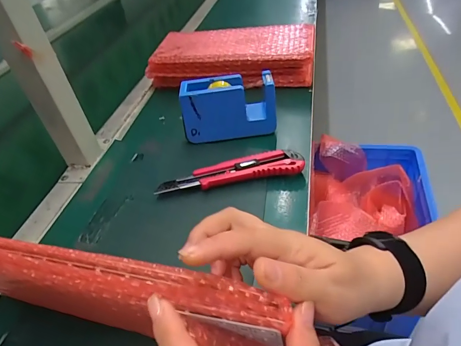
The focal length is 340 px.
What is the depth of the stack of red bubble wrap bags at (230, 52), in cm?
63.6
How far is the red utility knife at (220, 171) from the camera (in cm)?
42.6
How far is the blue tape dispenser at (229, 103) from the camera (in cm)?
49.2
